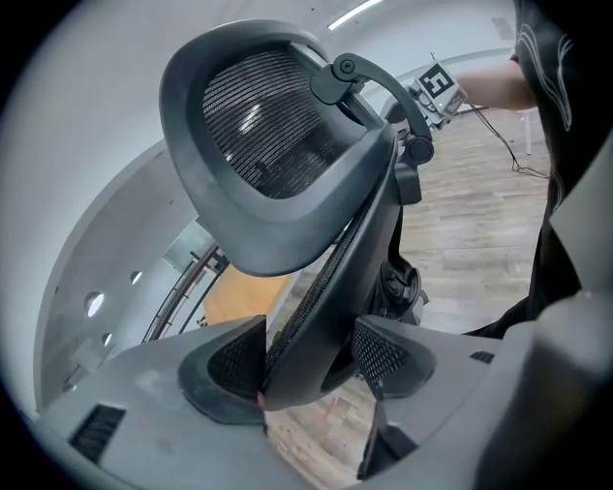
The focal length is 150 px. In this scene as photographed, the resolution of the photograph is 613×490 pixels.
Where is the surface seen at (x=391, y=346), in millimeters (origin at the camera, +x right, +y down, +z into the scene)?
(40, 48, 55)

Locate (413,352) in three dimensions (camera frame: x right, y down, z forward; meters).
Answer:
(0.045, 0.045, 0.045)

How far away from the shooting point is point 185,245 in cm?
521.4

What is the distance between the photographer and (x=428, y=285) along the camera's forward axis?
2.759 feet

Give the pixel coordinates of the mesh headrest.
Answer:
(257, 144)

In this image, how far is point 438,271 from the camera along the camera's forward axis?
0.84m

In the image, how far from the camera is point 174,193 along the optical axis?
12.162ft

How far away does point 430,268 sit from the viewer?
0.90m

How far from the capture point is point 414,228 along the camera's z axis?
1.20 metres

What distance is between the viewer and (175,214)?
4251 mm

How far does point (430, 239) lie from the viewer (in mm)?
1029
